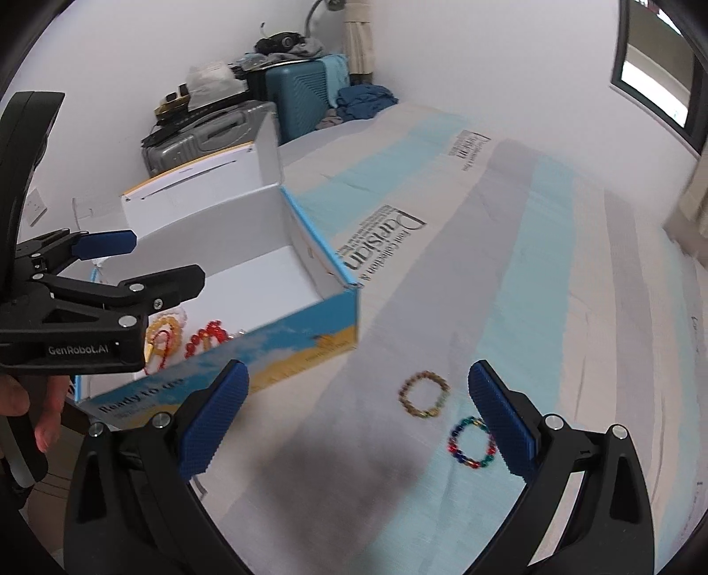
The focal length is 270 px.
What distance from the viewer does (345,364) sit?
0.33m

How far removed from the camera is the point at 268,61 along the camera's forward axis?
0.66m

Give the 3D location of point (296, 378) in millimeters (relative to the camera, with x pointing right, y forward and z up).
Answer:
(-78, 310, -111)

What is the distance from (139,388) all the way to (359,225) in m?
0.44

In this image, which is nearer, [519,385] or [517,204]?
[519,385]

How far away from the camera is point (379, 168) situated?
668mm

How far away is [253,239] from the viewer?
41.5cm

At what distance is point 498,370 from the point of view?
325 mm

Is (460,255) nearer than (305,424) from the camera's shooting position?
No

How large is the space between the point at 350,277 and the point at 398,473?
0.716 ft

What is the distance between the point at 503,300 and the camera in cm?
40.6

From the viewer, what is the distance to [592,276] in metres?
0.45

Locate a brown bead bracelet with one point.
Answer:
(423, 395)

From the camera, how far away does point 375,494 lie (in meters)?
0.23

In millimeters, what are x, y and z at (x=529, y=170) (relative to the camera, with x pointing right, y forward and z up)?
(541, 698, 375)

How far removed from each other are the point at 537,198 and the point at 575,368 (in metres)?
0.51

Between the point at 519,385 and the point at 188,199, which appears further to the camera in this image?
the point at 188,199

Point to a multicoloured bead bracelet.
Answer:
(471, 442)

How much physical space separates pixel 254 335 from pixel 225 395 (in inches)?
5.64
